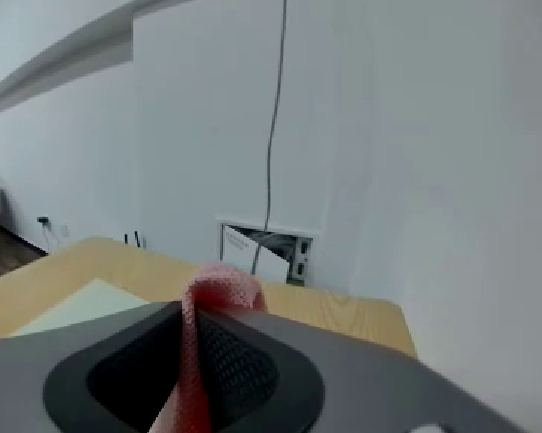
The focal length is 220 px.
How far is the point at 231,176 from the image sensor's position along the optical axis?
69.3 centimetres

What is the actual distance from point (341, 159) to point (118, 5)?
936mm

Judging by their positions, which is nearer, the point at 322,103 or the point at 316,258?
the point at 322,103

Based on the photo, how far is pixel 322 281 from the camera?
71.2 centimetres

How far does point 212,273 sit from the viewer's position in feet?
0.36

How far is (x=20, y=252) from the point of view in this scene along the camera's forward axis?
1.20 m

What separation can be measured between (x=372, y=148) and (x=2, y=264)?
2491 millimetres

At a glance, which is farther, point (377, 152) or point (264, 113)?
point (264, 113)

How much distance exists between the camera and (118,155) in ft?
2.75

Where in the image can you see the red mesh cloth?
(218, 286)

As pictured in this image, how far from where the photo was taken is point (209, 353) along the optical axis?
90 millimetres

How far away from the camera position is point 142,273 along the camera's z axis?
1.086 ft

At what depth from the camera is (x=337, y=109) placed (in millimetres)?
553

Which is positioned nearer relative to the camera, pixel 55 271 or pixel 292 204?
pixel 55 271

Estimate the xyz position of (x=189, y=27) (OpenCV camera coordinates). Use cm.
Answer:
(-21.4, -60.7, 54.3)

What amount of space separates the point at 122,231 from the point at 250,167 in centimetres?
77.0

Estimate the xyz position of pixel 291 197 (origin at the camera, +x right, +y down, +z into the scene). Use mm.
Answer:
(59, -55, 679)

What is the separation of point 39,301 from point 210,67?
72.4 cm
